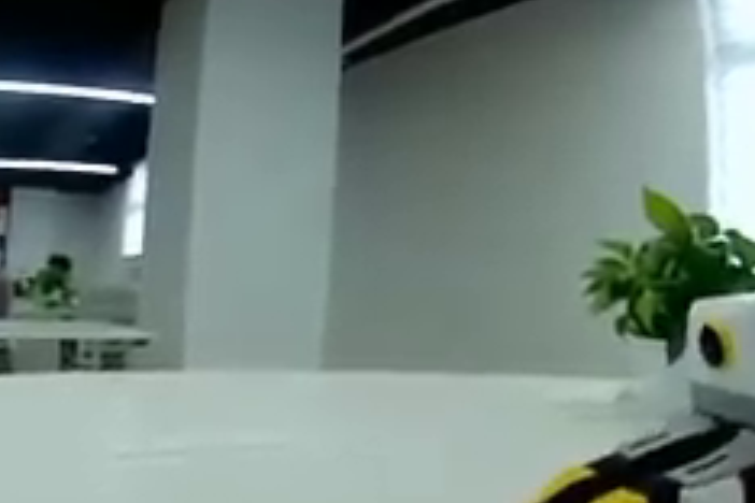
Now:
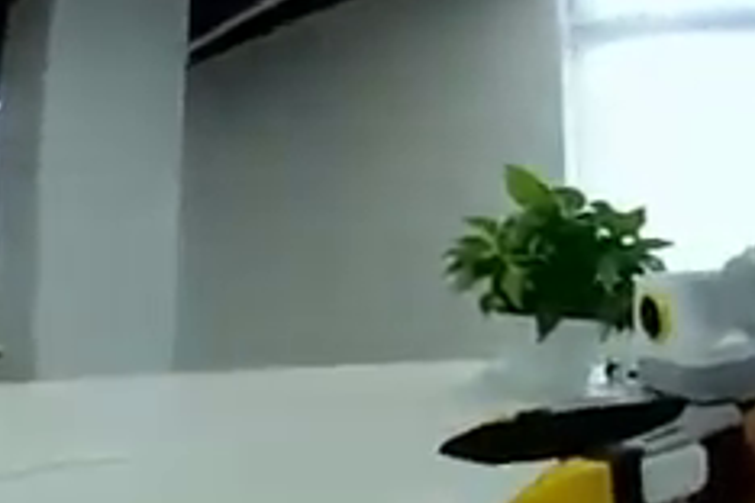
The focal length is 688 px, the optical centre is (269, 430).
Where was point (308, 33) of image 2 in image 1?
[459, 42]
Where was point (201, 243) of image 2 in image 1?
[351, 245]
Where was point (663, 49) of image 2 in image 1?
out of view
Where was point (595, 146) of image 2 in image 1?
[736, 171]
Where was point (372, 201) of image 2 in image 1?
[520, 214]
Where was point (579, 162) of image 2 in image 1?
[720, 187]
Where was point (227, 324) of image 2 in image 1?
[373, 326]
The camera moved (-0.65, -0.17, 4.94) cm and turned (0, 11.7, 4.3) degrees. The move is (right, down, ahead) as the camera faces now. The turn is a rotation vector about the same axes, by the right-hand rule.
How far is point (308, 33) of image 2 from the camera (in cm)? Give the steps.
In image 1: (459, 42)
Lens distortion: too large to triangulate
Depth by eye ≈ 317.3 cm
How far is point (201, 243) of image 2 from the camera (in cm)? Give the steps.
In image 1: (351, 245)
Lens distortion: small
With the camera's turn undone = (351, 245) rotated by (0, -11.7, -4.3) degrees = (196, 245)
Parallax in x = 196 - 201 = -5 px, too small to triangulate
Depth by eye ≈ 394.9 cm
